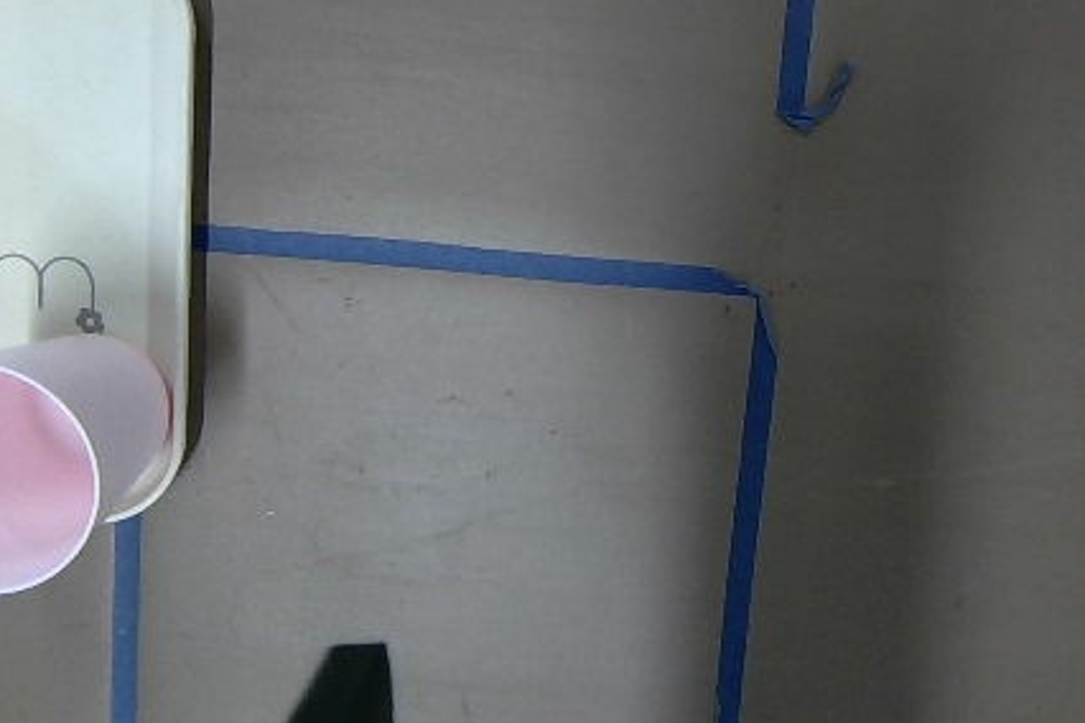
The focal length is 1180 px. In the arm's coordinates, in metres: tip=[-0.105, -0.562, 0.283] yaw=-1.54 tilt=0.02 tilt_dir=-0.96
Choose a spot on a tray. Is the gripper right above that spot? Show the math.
Tray: at (21, 85)
Where the gripper would land: (698, 314)
Gap right in the picture ≈ -0.247 m
Gap up in the picture ≈ 0.092 m
Picture right, in the arm's axes = (cos(yaw), sin(yaw)) = (cos(-1.54), sin(-1.54)) = (0.031, -1.000)
Picture up, in the arm's axes = (-sin(yaw), cos(yaw)) = (1.000, 0.031)
Move = gap right * picture right + gap up * picture up = -0.247 * (0.031, -1.000) + 0.092 * (1.000, 0.031) = (0.084, 0.250) m
Goal = tip + move = (-0.105, -0.562) + (0.084, 0.250) = (-0.021, -0.312) m
Length of the move = sqrt(0.084^2 + 0.250^2) = 0.264 m
Lined up (within 0.02 m)? 0.264 >= 0.02, so no
